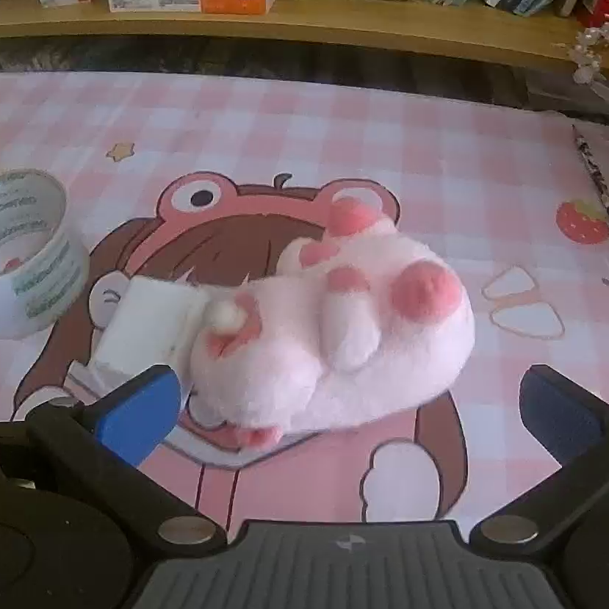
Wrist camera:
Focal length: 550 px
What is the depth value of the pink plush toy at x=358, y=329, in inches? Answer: 7.1 inches.
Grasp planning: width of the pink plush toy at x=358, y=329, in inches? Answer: 2.7 inches.
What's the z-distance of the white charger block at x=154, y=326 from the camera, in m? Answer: 0.222 meters.
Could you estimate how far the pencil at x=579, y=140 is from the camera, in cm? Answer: 37.5 centimeters.
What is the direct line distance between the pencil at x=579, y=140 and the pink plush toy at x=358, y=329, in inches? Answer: 10.9 inches.
